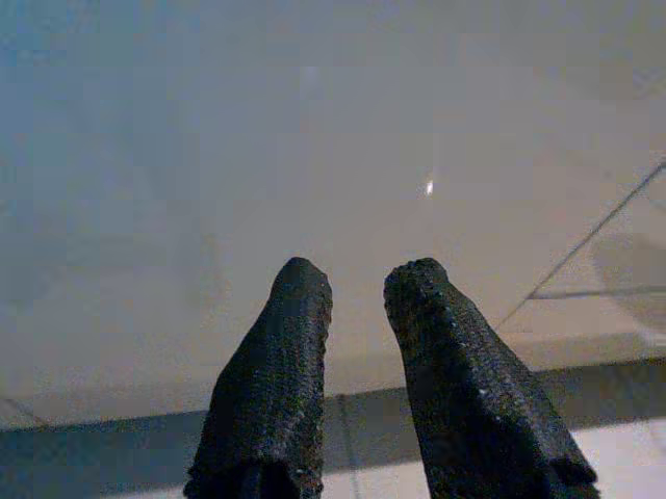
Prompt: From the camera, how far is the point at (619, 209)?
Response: Its depth is about 35.6 cm.

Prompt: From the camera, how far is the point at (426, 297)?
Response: Its depth is about 7.8 cm.

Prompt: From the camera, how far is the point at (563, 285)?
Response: Its depth is about 46.5 cm.

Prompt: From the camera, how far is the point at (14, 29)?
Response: Its depth is about 15.6 cm.

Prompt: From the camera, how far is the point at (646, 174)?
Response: Its depth is about 32.0 cm.

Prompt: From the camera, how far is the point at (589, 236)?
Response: Its depth is about 38.4 cm.

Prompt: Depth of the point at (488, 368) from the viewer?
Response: I'd estimate 6.2 cm.

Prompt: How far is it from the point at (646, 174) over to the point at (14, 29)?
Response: roughly 40.1 cm

